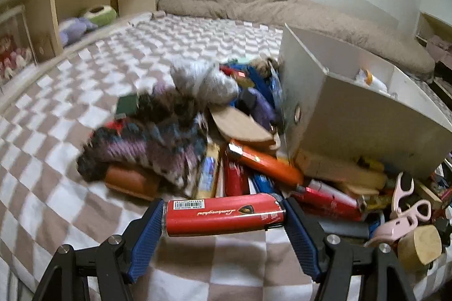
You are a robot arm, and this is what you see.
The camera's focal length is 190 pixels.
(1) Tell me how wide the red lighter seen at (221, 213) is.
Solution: 0.021 m
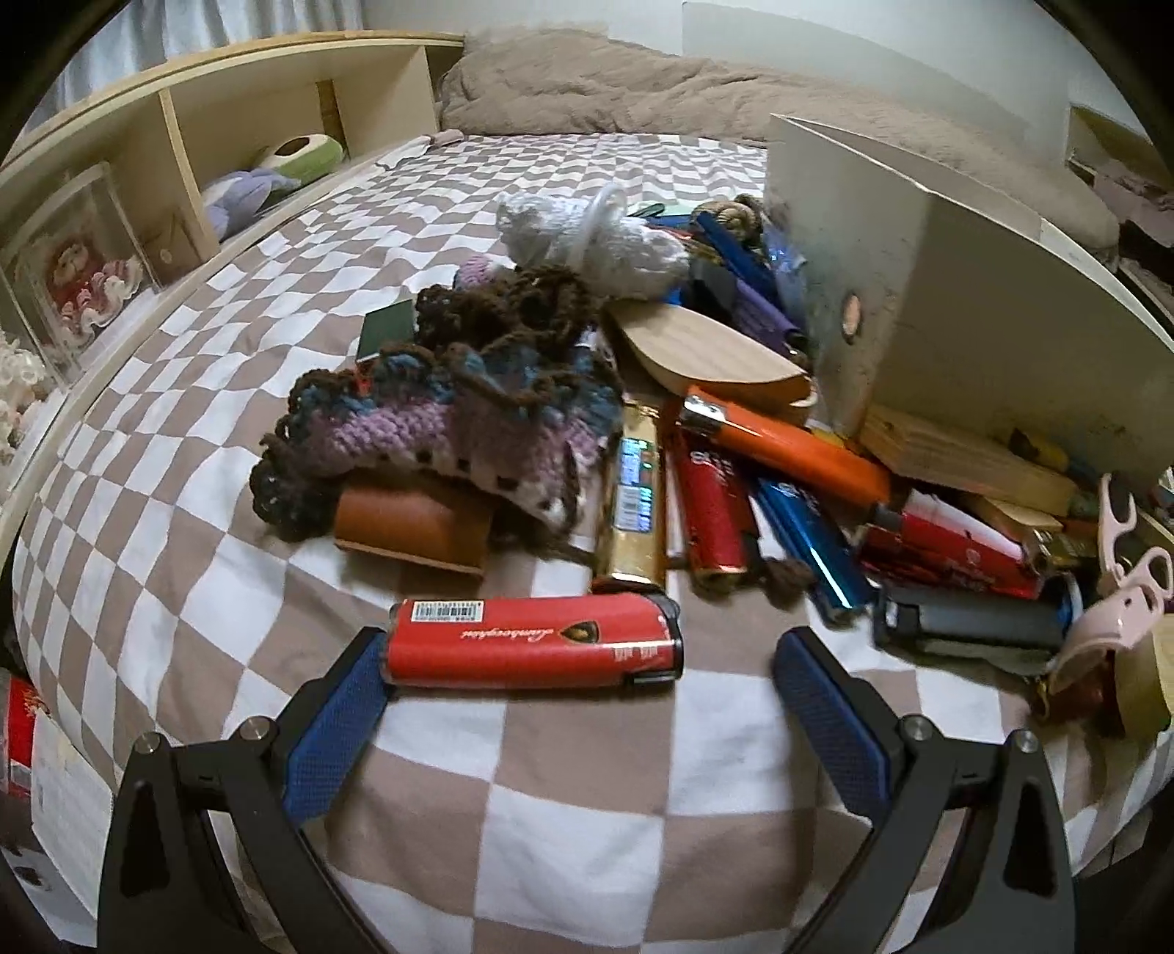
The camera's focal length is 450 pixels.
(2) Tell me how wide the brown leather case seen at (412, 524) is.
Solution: 0.024 m
